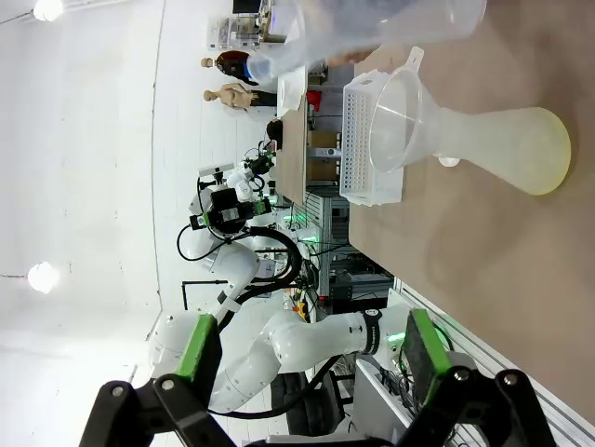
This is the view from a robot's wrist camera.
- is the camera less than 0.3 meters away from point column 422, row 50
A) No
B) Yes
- A
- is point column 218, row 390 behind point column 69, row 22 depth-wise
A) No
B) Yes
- A
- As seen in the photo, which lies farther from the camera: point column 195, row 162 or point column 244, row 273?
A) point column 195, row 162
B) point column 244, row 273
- A
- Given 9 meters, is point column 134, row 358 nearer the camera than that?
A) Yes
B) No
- A
